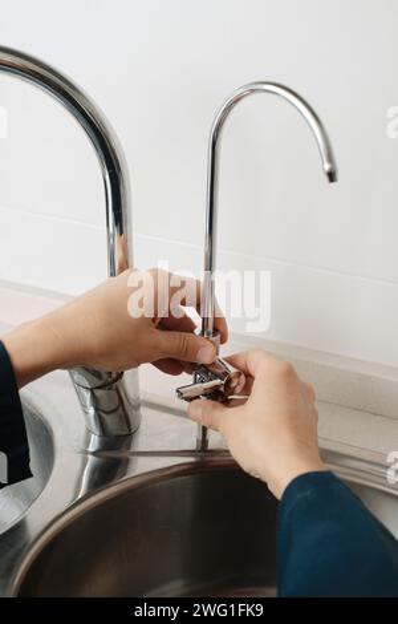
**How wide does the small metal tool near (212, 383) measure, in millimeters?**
28

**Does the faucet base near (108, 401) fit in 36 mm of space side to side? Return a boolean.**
False

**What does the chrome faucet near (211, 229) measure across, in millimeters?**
98

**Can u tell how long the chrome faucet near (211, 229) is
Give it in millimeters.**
274

